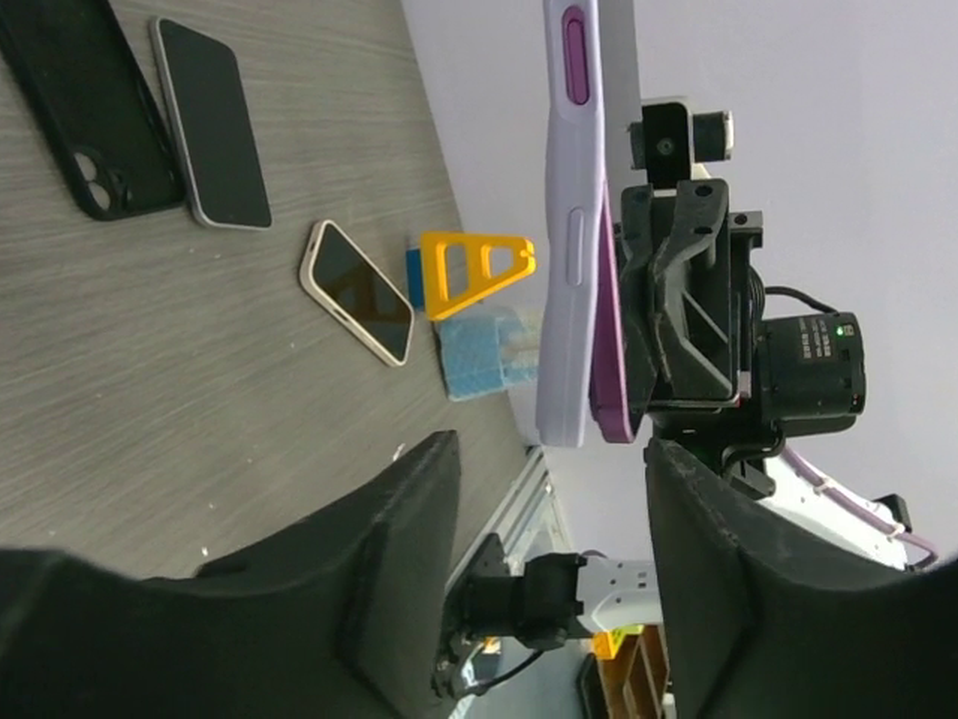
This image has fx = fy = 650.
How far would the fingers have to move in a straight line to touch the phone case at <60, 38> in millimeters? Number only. 425
